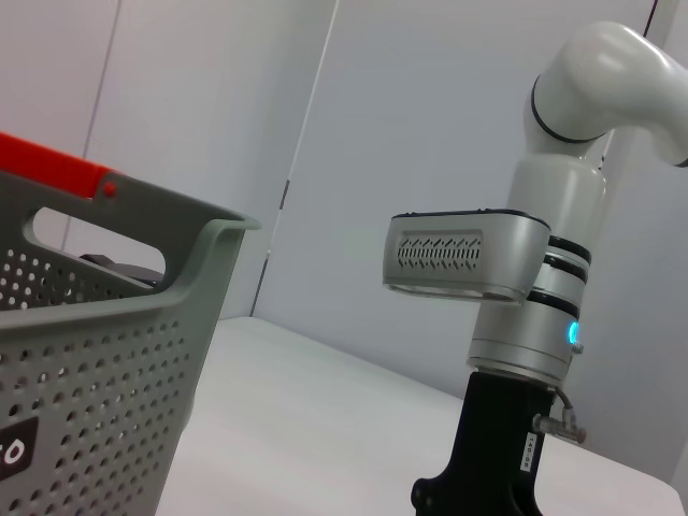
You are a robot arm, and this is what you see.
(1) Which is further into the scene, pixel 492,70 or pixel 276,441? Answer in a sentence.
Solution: Measured from the camera, the farther of pixel 492,70 and pixel 276,441 is pixel 492,70.
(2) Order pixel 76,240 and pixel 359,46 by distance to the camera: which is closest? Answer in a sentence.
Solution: Looking at pixel 76,240 and pixel 359,46, what sits nearer the lens is pixel 76,240.
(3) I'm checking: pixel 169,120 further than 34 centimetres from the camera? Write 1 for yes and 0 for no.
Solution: 1
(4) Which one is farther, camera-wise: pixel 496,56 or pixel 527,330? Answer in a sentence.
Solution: Seen from the camera, of pixel 496,56 and pixel 527,330 the further one is pixel 496,56.
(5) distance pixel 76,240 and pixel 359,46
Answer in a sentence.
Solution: The distance from pixel 76,240 to pixel 359,46 is 49.2 centimetres.
